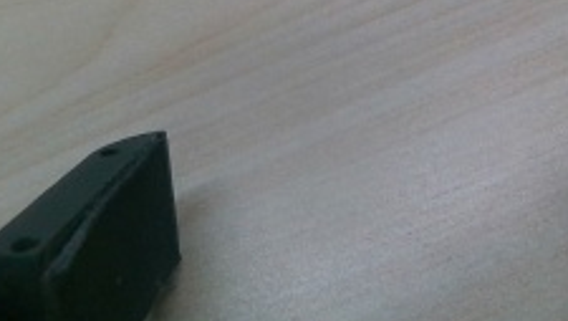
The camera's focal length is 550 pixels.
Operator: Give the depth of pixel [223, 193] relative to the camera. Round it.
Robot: 11 centimetres
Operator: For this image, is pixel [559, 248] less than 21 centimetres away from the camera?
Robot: yes
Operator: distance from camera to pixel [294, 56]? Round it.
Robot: 13 centimetres
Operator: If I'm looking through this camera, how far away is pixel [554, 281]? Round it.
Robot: 10 centimetres
